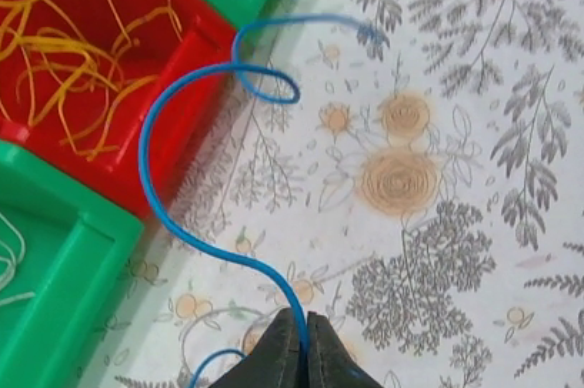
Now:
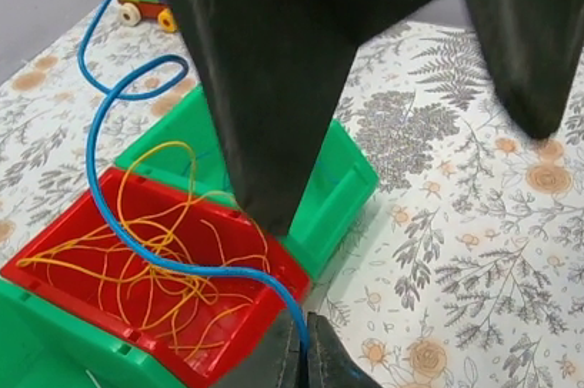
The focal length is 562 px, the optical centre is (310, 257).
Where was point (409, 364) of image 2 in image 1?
[381, 127]
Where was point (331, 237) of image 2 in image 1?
out of view
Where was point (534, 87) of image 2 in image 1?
moved
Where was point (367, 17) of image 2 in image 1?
moved
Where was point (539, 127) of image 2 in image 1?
moved
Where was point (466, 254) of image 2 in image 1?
out of view
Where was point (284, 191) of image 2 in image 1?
moved
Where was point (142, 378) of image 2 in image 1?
[20, 181]
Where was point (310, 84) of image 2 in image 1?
moved
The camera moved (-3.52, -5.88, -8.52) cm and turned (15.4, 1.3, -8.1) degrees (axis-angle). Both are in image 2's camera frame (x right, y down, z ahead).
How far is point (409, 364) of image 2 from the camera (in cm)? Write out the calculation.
Same point in image 1: (381, 127)
Lens distortion: small
With the camera's turn undone = (381, 127) rotated by (-15.4, -1.3, 8.1) degrees = (373, 290)
Parallax in y = 290 - 364 = -74 px
Pixels from centre = 290 - 257 = 33 px
Depth = (focal length · move down - pixels from centre · move ahead) / parallax = (562 · (-5.88) - 33 · (-8.52)) / (-74) = (-3304.56 - (-281.16)) / (-74) = -3023.4 / (-74) = 40.9 cm
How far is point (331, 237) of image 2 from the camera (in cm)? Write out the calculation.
Same point in image 1: out of view, so can't triangulate
Estimated depth ≈ 44.1 cm
